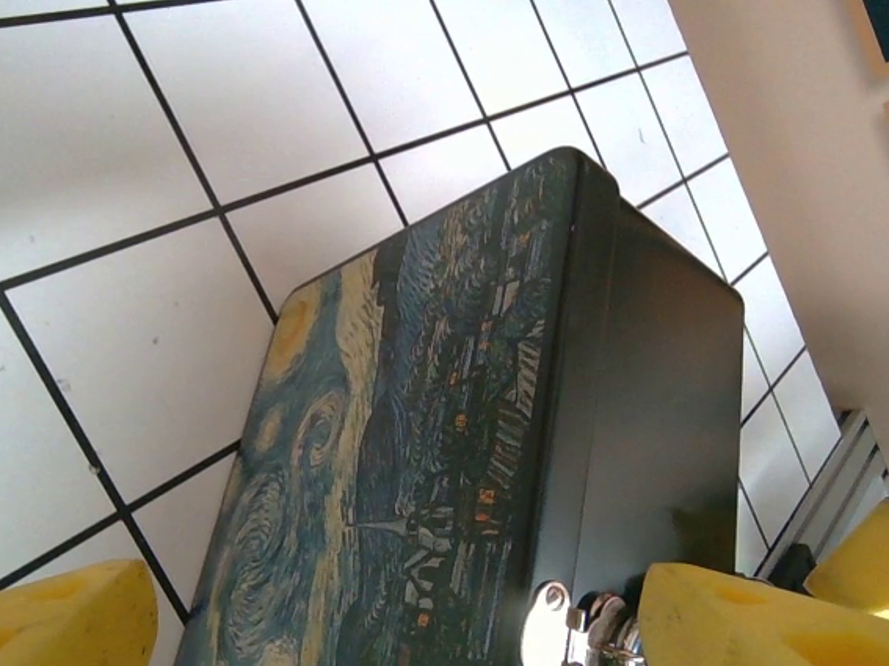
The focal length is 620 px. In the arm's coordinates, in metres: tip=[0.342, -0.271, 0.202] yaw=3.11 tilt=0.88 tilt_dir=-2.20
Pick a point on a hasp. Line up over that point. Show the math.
Hasp: pixel (549, 662)
Spot straight below the gripper: (130, 541)
Error right in the picture ≈ 0.046 m
Error up in the picture ≈ -0.018 m
Picture right, in the arm's axes = (cos(yaw), sin(yaw)) = (cos(3.11), sin(3.11)) = (-1.000, 0.032)
Picture up, in the arm's axes = (-sin(yaw), cos(yaw)) = (-0.032, -1.000)
Move = error right * picture right + error up * picture up = 0.046 * (-1.000, 0.032) + (-0.018) * (-0.032, -1.000) = (-0.045, 0.019) m
New position = tip + move = (0.342, -0.271) + (-0.045, 0.019) = (0.297, -0.252) m
Length of the move = sqrt((-0.045)^2 + 0.019^2) = 0.049 m
Already lined up (within 0.02 m)? 0.049 >= 0.02, so no
